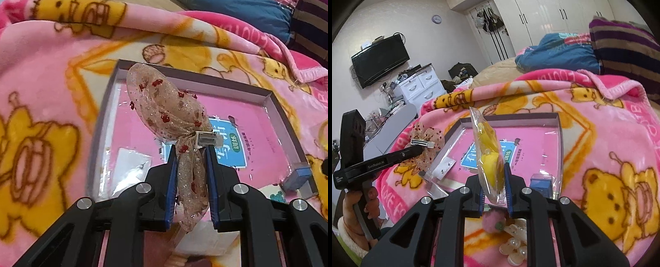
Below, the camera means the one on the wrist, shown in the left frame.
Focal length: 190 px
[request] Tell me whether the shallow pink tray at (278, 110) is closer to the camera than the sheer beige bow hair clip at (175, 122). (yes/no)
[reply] no
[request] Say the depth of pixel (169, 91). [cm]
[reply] 11.7
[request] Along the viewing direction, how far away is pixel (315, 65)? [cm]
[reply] 47.5
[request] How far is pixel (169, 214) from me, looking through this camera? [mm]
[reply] 71
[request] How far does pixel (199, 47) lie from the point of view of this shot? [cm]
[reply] 42.6
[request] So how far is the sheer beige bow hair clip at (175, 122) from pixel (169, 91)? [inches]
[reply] 0.8
